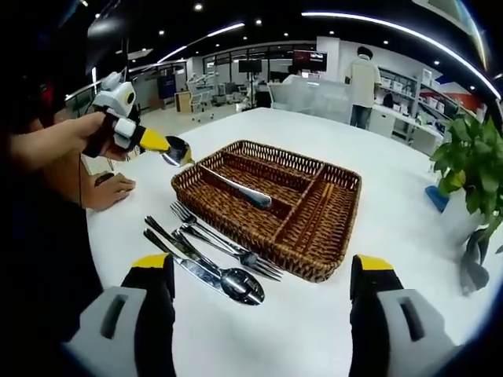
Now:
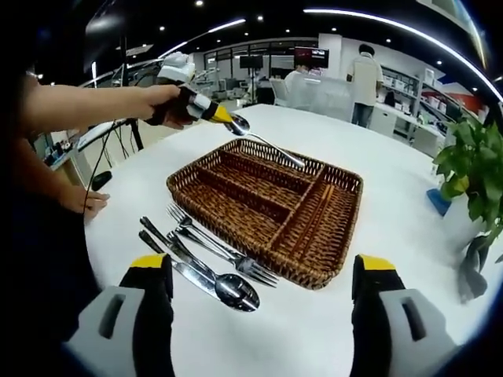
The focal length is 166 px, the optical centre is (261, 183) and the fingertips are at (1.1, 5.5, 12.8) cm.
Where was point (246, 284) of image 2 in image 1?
[251, 278]
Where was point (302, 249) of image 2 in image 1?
[305, 244]
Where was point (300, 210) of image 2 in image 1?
[301, 207]
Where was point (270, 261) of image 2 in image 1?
[274, 254]
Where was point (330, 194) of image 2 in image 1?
[330, 192]
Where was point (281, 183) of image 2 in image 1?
[283, 182]
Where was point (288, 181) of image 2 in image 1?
[289, 180]
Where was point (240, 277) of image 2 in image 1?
[245, 271]
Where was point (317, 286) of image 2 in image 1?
[319, 278]
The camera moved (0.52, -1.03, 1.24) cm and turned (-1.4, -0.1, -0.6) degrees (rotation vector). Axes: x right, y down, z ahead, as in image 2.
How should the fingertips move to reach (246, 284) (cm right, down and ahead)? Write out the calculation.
Same point in image 1: (251, 278)
Lens distortion: too large to triangulate
Estimated depth ≈ 19.6 cm
Right of the camera ≈ -2.1 cm
Down from the camera ≈ 13.8 cm
Offset = (right, down, depth) - fingertips = (-2.1, 13.8, 19.6) - (1.1, 5.5, 12.8) = (-3.2, 8.3, 6.8) cm
Between the fingers? no
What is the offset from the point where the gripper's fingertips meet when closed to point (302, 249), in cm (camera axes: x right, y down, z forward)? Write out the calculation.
Same point in image 1: (305, 244)
Lens distortion: small
Without the rotation = (305, 244) rotated by (1.4, 0.1, 0.6) degrees = (304, 240)
Shift in y = 240 - 249 = -9 px, too small to triangulate
Estimated depth ≈ 23.9 cm
Right of the camera ≈ 6.5 cm
Down from the camera ≈ 10.3 cm
Offset = (right, down, depth) - fingertips = (6.5, 10.3, 23.9) - (1.1, 5.5, 12.8) = (5.4, 4.8, 11.1) cm
Between the fingers? no
